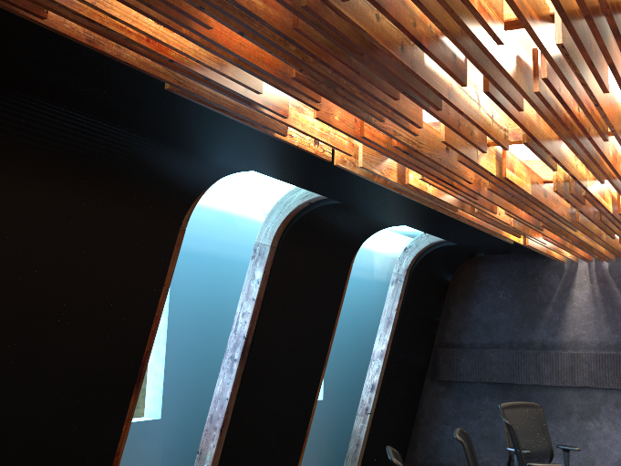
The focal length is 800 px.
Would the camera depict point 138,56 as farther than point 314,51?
Yes

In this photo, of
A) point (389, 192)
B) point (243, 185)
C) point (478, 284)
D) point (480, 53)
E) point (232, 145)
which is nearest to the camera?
point (480, 53)

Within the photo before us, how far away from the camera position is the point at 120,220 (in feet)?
18.5

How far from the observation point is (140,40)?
3029mm

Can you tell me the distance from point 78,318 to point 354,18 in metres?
3.53

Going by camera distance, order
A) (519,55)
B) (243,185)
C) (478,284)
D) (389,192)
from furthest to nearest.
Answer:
1. (478,284)
2. (243,185)
3. (389,192)
4. (519,55)

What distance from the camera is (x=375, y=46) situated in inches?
121

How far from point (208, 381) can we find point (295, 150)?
3987 millimetres

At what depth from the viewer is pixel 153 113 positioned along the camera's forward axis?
177 inches

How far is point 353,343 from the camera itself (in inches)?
456

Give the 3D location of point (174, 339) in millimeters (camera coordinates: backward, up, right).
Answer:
(-8044, -1038, -1332)

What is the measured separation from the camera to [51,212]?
5.10 meters

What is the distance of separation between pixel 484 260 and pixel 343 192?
17.4 ft

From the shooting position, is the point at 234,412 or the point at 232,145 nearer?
the point at 232,145

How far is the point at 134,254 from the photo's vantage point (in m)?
5.84

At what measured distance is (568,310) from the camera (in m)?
10.8

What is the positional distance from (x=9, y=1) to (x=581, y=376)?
378 inches

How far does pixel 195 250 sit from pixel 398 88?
17.1 feet

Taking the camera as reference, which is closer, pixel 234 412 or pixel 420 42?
pixel 420 42

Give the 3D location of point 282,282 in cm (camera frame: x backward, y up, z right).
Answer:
(-768, -46, -27)

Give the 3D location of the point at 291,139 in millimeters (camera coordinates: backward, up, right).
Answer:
(-4572, 540, -110)

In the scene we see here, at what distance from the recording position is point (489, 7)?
9.03ft

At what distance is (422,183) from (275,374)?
297 centimetres
